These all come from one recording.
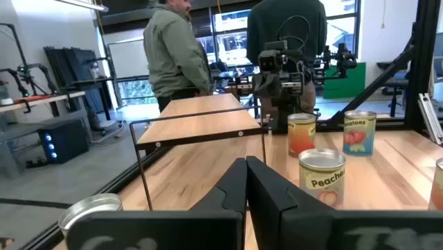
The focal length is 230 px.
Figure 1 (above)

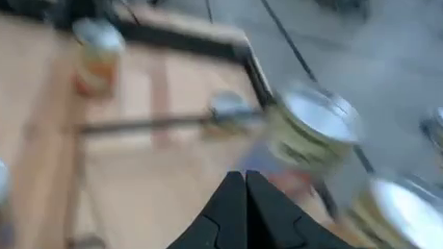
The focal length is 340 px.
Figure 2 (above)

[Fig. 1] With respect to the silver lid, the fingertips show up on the left side of the frame.
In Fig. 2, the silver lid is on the right.
